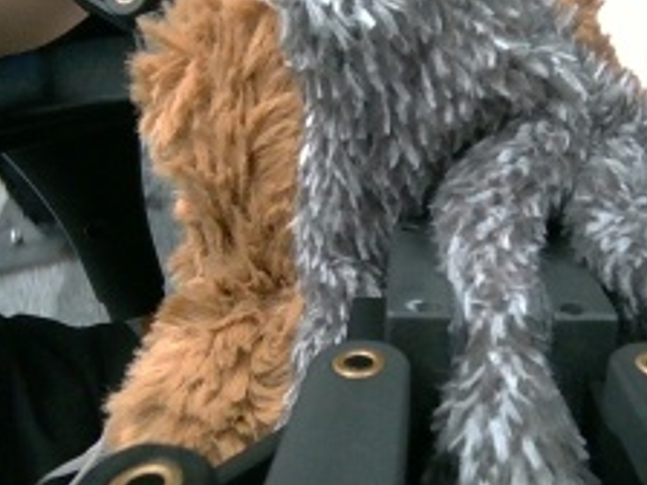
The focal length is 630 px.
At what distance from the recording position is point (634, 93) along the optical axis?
0.335ft

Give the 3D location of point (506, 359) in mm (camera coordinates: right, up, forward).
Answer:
(21, -13, 69)

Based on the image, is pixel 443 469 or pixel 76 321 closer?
pixel 443 469

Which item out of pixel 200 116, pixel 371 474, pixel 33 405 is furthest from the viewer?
pixel 33 405

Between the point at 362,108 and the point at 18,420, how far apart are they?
1.105 feet

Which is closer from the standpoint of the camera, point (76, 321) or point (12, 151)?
point (12, 151)

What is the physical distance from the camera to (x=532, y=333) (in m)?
0.071

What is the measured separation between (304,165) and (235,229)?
4.5 centimetres

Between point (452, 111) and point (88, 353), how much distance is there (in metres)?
0.421

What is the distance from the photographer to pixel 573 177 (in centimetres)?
9.0

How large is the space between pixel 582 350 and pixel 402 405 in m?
0.026

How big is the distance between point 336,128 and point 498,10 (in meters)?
0.030

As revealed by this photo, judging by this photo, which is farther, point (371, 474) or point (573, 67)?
point (573, 67)

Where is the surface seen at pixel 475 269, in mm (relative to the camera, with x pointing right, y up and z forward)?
(19, -3, 78)

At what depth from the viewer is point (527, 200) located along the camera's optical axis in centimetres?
8.4

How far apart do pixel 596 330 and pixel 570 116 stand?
35 millimetres

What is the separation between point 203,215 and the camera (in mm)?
137

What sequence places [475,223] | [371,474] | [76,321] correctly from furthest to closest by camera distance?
1. [76,321]
2. [475,223]
3. [371,474]

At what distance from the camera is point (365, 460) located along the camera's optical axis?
5.7cm

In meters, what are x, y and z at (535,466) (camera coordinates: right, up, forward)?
(0.022, -0.023, 0.062)

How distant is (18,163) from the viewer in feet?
1.659

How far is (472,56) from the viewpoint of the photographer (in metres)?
0.088

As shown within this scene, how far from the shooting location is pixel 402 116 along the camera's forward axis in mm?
90
